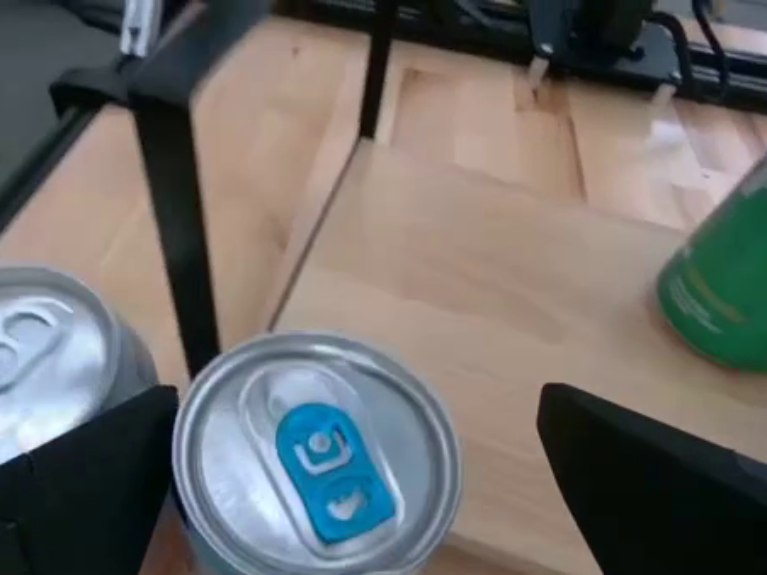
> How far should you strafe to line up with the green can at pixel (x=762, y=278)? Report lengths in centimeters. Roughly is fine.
Right 15 centimeters.
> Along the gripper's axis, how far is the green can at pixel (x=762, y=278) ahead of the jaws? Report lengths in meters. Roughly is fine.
0.10 meters.
